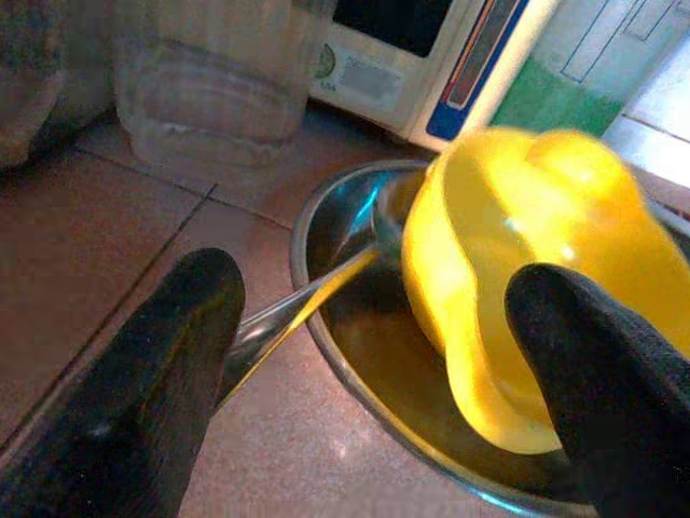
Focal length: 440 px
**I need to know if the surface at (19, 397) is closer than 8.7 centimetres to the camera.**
No.

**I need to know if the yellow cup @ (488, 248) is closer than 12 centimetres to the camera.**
No.

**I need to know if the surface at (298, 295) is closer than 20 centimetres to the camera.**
Yes.

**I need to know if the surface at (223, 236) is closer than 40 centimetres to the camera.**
Yes.

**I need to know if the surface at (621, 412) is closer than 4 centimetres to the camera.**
No.

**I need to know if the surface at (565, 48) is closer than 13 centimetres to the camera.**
No.

